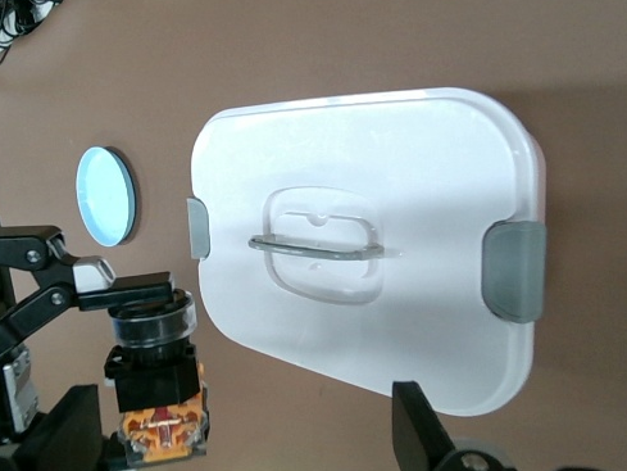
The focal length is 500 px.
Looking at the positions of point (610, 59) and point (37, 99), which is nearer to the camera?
point (610, 59)

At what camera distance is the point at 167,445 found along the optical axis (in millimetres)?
193

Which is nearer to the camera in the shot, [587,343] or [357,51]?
[587,343]

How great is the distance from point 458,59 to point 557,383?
0.31 m

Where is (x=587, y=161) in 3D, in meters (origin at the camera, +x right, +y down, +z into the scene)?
(0.228, -0.062, 0.425)

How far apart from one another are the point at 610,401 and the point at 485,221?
24.5 centimetres

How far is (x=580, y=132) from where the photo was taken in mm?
423

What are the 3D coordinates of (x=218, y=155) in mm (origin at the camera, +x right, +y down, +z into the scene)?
(-90, -76, 464)

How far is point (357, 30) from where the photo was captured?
52.3 centimetres

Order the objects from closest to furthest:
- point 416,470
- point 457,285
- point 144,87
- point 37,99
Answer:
point 416,470 < point 457,285 < point 144,87 < point 37,99

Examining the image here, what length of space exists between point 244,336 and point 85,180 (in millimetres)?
574

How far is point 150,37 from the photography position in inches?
28.73

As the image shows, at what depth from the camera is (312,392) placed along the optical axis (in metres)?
0.66

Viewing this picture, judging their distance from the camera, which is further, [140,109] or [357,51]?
[140,109]

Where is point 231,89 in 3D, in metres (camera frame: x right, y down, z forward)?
(-0.110, -0.195, 0.648)

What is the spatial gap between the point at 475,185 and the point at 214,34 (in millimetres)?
463

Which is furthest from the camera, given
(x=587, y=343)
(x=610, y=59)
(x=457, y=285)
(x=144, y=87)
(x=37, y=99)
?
(x=37, y=99)

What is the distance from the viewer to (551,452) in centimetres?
49.3

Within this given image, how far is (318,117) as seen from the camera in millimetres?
391

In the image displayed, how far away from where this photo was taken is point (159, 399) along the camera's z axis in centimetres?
18.9

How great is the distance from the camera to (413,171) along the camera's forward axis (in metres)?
0.35

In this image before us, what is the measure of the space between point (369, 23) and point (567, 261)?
300 mm

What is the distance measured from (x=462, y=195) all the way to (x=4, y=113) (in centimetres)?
115.4
